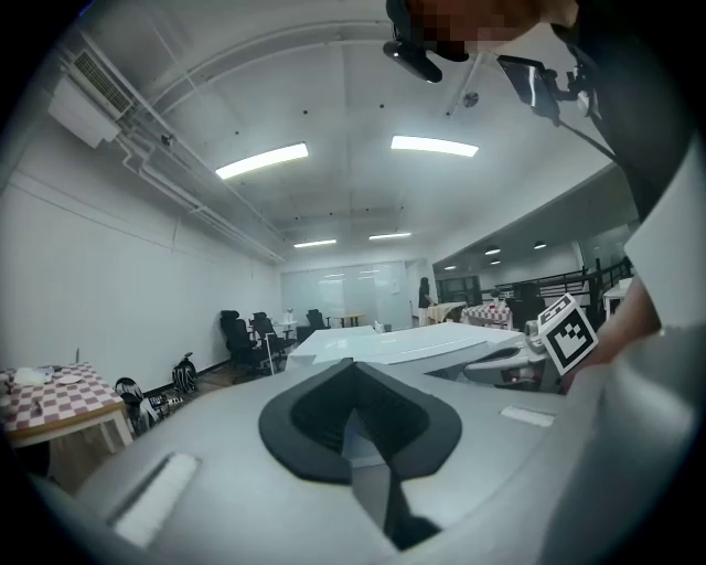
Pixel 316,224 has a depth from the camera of 521 cm.
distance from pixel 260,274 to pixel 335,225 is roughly 307 cm
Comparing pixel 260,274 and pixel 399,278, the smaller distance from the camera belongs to pixel 260,274.
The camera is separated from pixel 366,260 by 601 cm.
